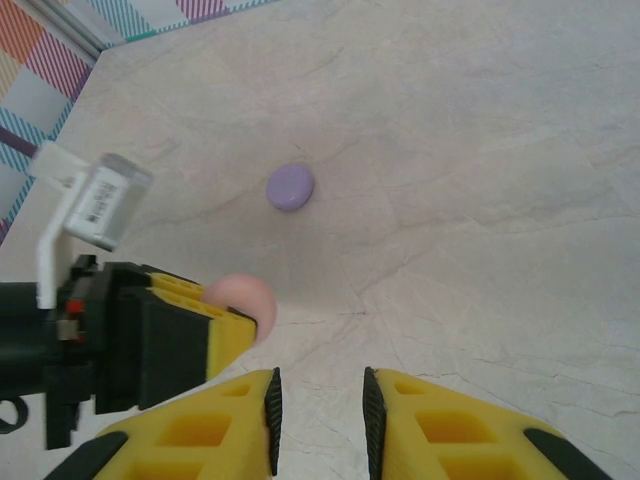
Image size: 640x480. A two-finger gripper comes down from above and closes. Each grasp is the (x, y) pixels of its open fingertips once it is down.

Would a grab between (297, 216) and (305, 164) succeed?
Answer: Yes

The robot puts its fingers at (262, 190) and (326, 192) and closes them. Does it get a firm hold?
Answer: Yes

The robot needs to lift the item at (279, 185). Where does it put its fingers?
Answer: [[268, 214], [318, 166]]

